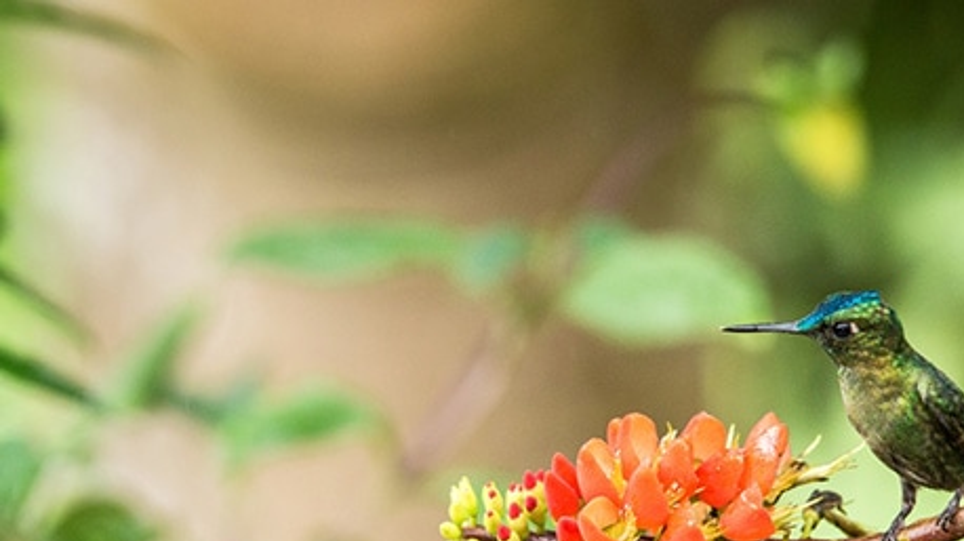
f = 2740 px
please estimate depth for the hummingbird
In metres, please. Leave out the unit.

0.616

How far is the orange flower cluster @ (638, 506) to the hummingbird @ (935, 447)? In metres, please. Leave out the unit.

0.082

